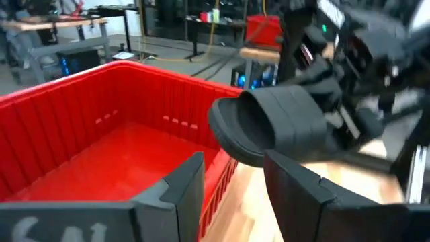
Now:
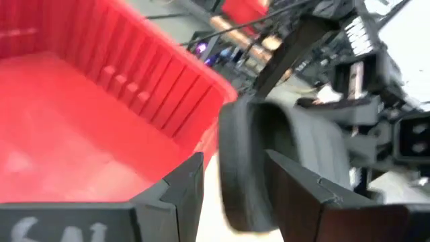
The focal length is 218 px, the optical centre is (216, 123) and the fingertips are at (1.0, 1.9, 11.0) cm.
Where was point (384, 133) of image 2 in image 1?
[340, 70]
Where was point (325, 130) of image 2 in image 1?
[286, 91]
